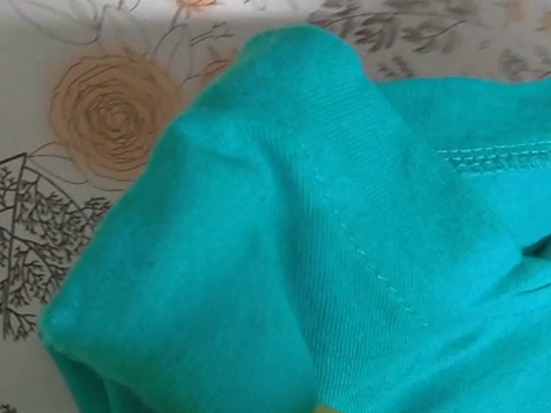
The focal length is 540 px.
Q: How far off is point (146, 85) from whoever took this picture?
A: ~6.4 in
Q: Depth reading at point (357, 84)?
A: ~3.5 in
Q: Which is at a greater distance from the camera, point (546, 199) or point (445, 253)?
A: Point (546, 199)
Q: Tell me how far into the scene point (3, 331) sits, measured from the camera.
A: ~5.0 in
